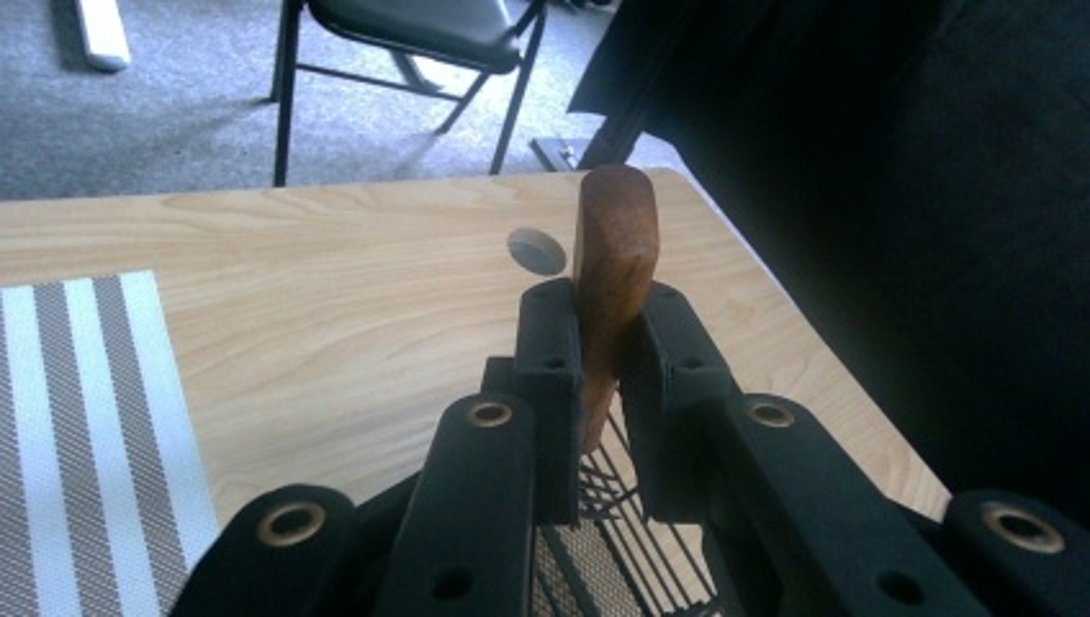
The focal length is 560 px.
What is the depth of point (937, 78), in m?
1.090
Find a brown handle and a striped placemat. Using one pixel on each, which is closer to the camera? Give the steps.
Brown handle: at (618, 217), depth ≈ 8.5 cm
Striped placemat: at (106, 518), depth ≈ 22.7 cm
Comparison: 8.5 < 22.7
Answer: brown handle
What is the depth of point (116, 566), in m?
0.219
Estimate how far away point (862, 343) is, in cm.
127.5
